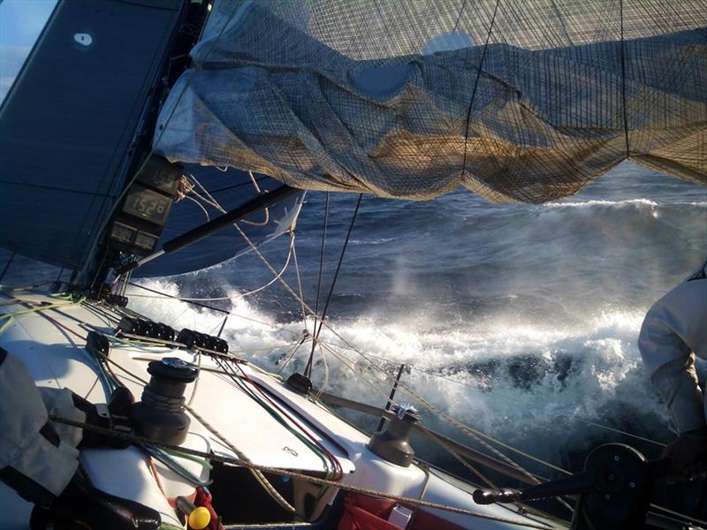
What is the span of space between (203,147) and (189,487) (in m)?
1.27

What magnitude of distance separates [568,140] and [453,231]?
1132 centimetres

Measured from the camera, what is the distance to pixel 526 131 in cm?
189

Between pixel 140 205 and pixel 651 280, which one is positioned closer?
pixel 140 205

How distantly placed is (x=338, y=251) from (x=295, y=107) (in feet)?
32.1

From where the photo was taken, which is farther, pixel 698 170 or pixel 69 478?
pixel 698 170

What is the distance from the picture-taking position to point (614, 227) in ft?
38.3

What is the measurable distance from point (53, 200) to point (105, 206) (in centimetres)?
45

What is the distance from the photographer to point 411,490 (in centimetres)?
269

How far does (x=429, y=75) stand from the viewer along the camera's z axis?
2.02 metres

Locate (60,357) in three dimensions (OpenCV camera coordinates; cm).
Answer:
(-108, 34, 248)

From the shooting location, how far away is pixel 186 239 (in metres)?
3.29

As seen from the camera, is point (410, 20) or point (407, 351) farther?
point (407, 351)

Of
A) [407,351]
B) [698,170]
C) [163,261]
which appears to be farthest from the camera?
[407,351]

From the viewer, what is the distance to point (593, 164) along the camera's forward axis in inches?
75.7

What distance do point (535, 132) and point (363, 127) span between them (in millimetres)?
542

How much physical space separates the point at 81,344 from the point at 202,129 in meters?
1.01

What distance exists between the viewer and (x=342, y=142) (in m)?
2.19

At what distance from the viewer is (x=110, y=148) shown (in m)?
4.60

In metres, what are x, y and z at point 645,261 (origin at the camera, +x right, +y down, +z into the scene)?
(4.48, -0.05, 10.28)

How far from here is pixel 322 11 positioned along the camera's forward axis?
2.43m

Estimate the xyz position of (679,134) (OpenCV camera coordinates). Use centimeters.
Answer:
(86, -34, 176)

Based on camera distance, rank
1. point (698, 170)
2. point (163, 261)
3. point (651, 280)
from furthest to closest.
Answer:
point (651, 280), point (163, 261), point (698, 170)
